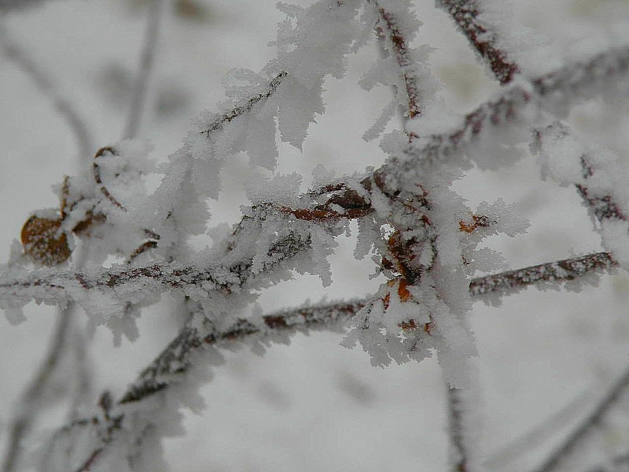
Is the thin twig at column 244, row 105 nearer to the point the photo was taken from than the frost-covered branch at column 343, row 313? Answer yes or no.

Yes

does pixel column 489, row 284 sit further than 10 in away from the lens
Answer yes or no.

No

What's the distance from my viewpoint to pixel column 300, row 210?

About 4.8 in

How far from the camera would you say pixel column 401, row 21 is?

About 4.8 in

